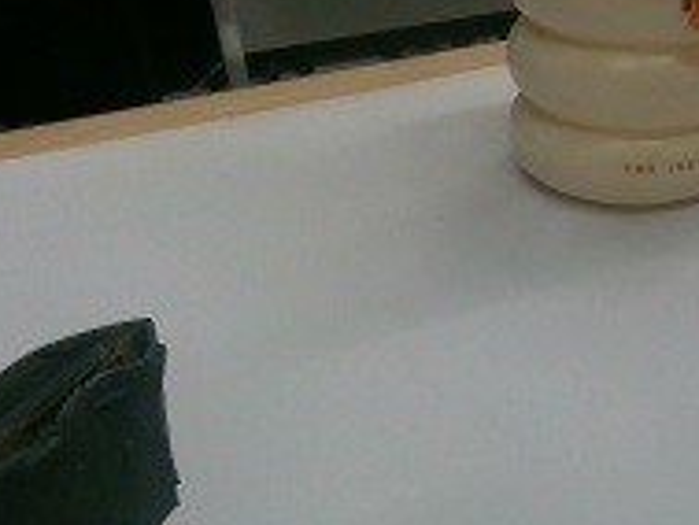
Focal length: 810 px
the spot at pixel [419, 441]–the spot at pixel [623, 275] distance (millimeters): 105
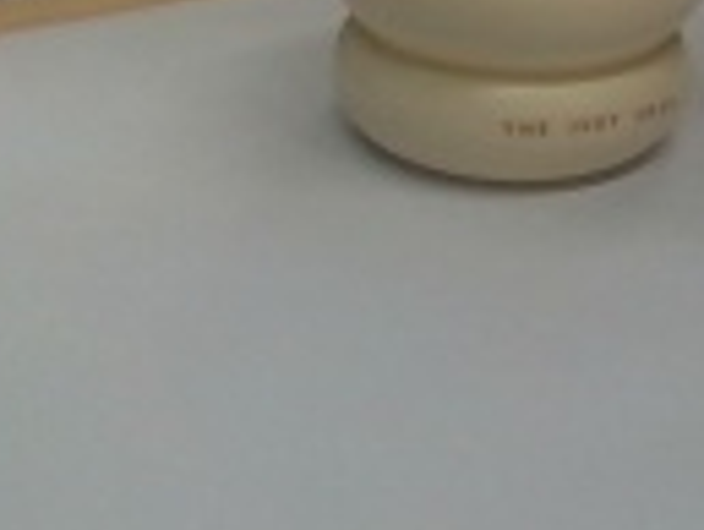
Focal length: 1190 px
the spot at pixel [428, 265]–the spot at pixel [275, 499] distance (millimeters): 92
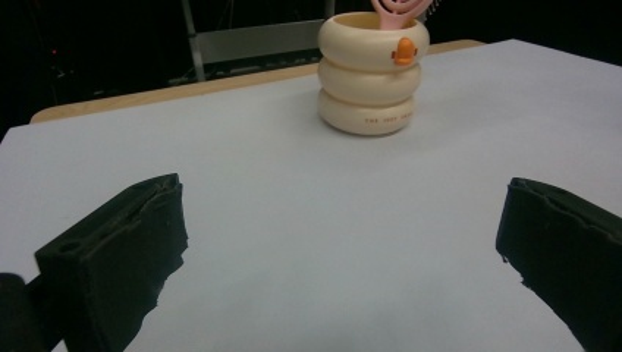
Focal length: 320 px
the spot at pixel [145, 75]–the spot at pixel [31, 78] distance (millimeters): 517
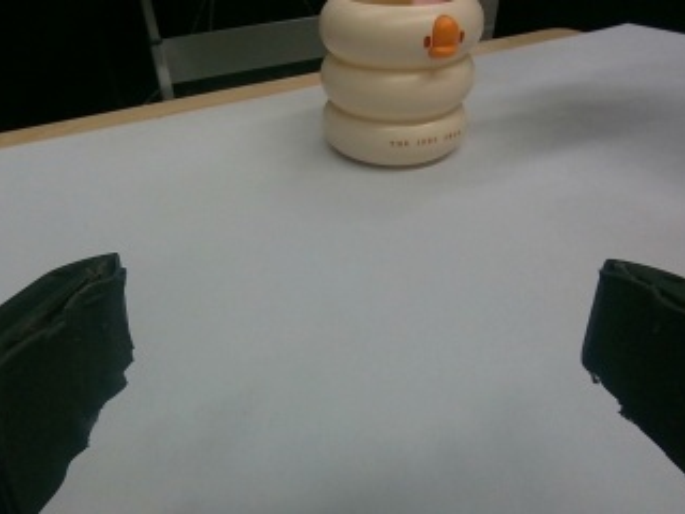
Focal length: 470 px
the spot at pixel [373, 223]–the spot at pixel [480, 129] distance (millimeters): 156
